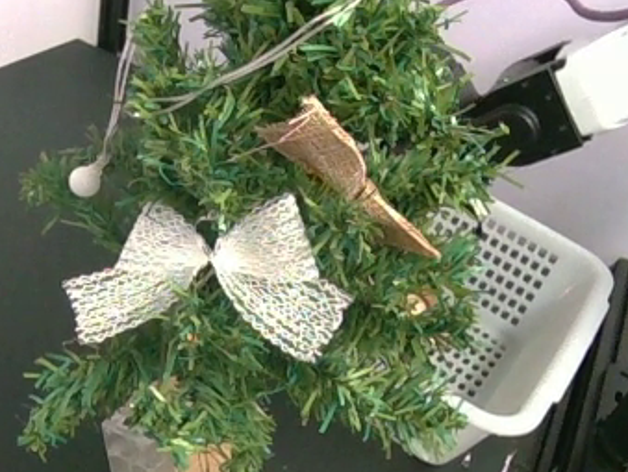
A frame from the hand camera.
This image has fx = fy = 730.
Which one is closer up, pixel (499, 52) or pixel (104, 211)?
Pixel (104, 211)
Which is closest to the camera between pixel (195, 224) and pixel (13, 248)?
Pixel (195, 224)
Please tell me the depth of pixel (238, 169) as seen from the camera.
27.5 cm
How far does pixel (343, 43) lie from the point of view of this shot?
25.6 cm
Give me the depth of pixel (232, 161).
27.2 cm
how far apart pixel (104, 211) and pixel (343, 43)
18.6 cm
